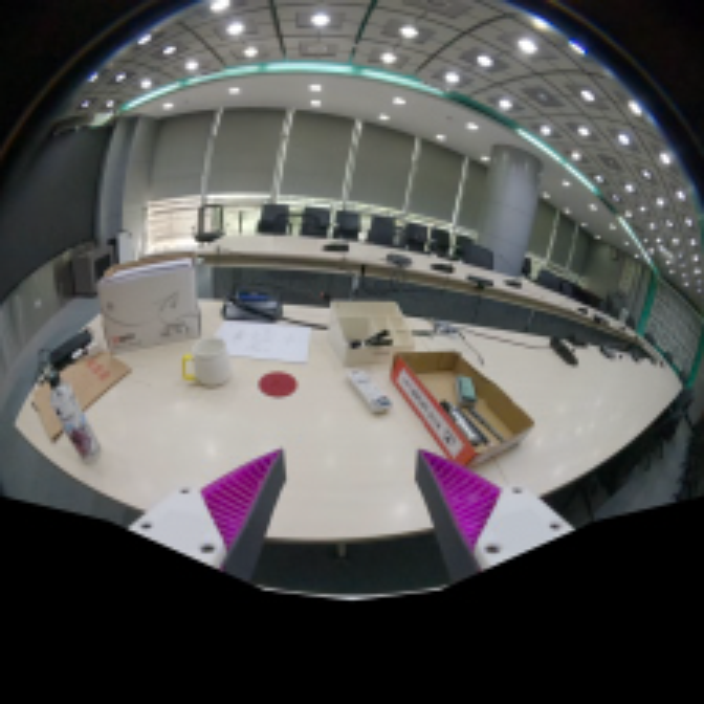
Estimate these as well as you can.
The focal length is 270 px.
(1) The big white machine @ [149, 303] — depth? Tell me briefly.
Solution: About 58.2 cm.
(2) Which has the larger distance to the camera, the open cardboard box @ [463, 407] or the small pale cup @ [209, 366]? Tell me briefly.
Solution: The open cardboard box is further.
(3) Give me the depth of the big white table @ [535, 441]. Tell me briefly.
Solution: The camera is 56.6 cm from the big white table @ [535, 441].
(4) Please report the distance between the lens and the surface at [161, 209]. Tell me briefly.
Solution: Estimated at 378.5 cm.
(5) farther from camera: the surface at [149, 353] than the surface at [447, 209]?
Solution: nope
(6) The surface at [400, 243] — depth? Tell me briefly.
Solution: Estimated at 546.4 cm.
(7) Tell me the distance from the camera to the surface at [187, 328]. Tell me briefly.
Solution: About 69.1 cm from the camera.
